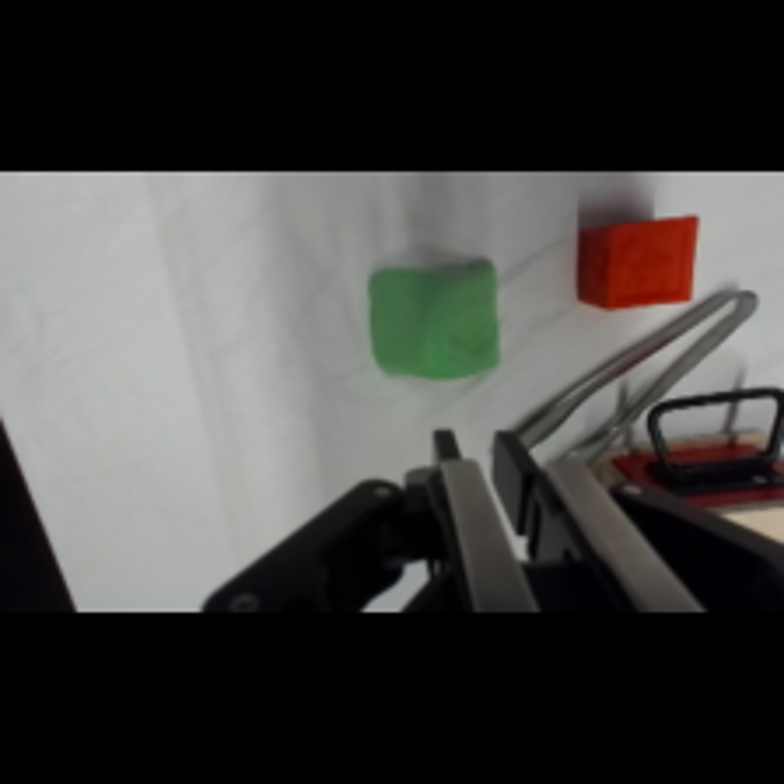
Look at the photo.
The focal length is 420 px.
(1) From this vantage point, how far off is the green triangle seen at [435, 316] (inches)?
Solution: 11.6 inches
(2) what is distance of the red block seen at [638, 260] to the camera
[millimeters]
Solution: 282 millimeters
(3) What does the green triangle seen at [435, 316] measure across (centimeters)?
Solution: 9.7 centimeters
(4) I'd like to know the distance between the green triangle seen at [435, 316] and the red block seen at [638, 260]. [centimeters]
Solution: 13.9 centimeters
